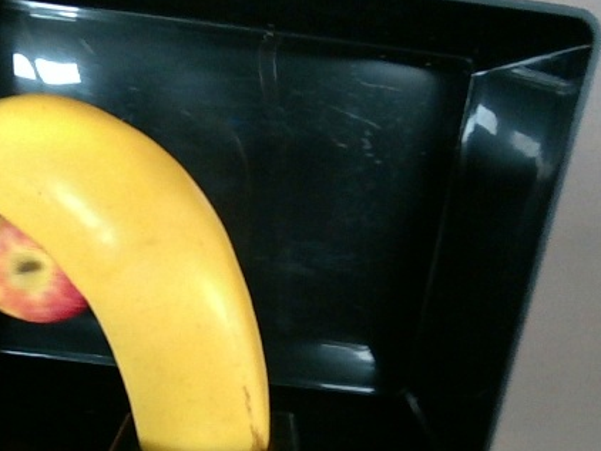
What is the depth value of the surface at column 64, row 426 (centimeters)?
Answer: approx. 29 centimeters
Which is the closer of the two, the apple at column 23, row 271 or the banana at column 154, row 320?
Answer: the banana
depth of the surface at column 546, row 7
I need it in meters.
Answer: approx. 0.24 meters
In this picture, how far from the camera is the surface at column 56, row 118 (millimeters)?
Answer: approx. 117 millimeters
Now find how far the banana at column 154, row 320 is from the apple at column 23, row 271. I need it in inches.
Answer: approx. 7 inches
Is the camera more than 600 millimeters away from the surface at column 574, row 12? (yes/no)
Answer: no
